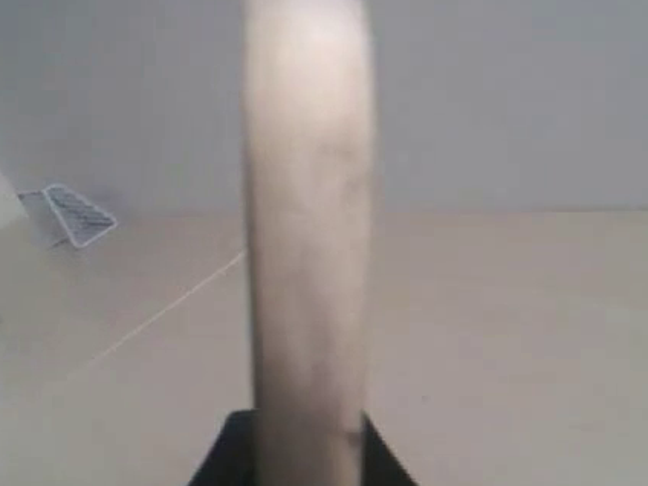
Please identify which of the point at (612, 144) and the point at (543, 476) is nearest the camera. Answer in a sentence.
Of the point at (612, 144) and the point at (543, 476), the shallower in depth is the point at (543, 476).
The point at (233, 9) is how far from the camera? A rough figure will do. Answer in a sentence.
The distance from the camera to the point at (233, 9) is 799 millimeters.
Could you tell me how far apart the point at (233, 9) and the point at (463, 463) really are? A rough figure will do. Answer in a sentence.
The segment joining the point at (233, 9) and the point at (463, 463) has a length of 566 millimeters.
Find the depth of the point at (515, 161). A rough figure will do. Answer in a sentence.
The range from the camera to the point at (515, 161) is 622 millimeters.
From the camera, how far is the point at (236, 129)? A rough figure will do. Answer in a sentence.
The distance between the camera and the point at (236, 129) comes out to 933 millimeters.
